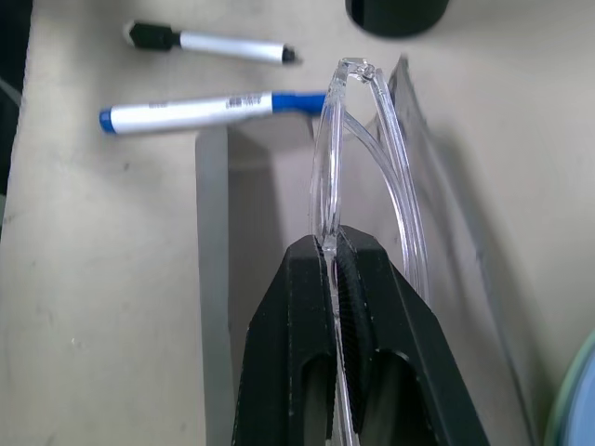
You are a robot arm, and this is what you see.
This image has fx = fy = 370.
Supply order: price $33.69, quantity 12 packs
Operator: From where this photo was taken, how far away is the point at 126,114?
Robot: 199 mm
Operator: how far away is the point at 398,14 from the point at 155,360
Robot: 211 mm
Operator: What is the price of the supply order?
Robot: $33.69
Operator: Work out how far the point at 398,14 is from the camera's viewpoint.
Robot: 195 mm
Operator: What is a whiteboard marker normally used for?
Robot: It is used for writing or drawing on a whiteboard so that it can be wiped off later.
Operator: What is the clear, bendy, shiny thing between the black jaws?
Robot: It looks like a loop of clear plastic tubing or cable.
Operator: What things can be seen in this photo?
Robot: Two markers, clear plastic tubing, a grey tray-like item, black gripper jaws, and parts of a dark object and a blue-green round object
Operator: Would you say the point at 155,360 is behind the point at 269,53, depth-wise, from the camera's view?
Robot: no
